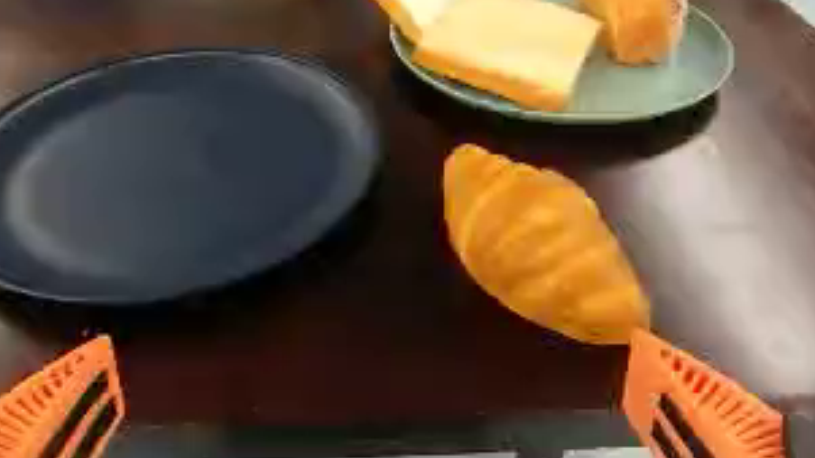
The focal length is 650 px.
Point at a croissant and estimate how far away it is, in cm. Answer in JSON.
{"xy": [529, 237], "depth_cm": 29.6}
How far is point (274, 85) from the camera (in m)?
0.46
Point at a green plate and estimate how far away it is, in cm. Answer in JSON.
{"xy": [613, 90], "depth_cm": 46.1}
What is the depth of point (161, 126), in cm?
42.4
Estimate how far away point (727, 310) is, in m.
0.31
